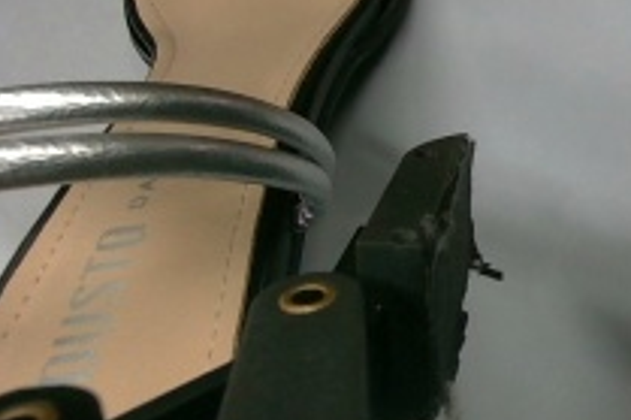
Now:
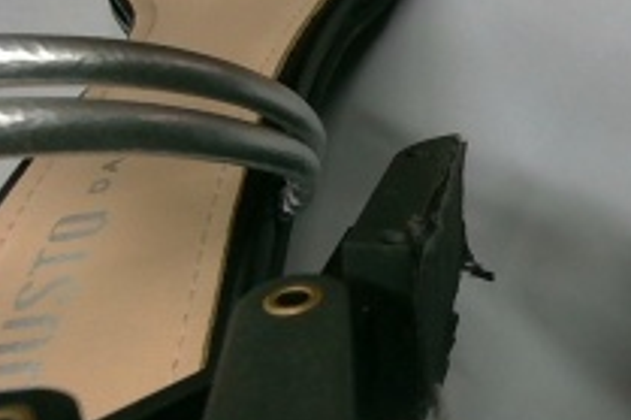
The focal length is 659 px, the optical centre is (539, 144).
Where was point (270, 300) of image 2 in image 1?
[285, 298]
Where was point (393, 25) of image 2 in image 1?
[392, 54]
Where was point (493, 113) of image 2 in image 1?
[482, 134]
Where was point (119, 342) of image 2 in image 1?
[161, 336]
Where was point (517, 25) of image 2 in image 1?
[504, 54]
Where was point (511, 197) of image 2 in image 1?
[498, 211]
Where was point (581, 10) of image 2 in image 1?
[562, 41]
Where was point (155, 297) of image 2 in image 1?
[191, 297]
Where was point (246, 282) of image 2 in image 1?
[265, 284]
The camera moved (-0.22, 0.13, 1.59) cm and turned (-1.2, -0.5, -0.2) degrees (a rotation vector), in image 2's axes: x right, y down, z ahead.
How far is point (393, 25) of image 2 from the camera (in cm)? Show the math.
Same point in image 1: (392, 54)
Lens distortion: small
With the camera's turn undone = (392, 54) rotated by (1.2, 0.5, 0.2) degrees = (398, 40)
Disparity in y = 40 - 25 = 15 px
Pixels from centre = 40 - 144 = -104 px
Depth = (focal length · move down - pixels from centre · move ahead) / disparity = (659 · 0.13 - (-104) · 1.59) / 15 = (85.67 - (-165.36)) / 15 = 251.03 / 15 = 16.7 cm
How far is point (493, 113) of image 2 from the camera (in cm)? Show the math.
Same point in image 1: (482, 134)
Lens distortion: small
With the camera's turn undone = (482, 134) rotated by (1.2, 0.5, 0.2) degrees = (488, 120)
Disparity in y = 120 - 113 = 7 px, too small to triangulate
Depth ≈ 14.9 cm
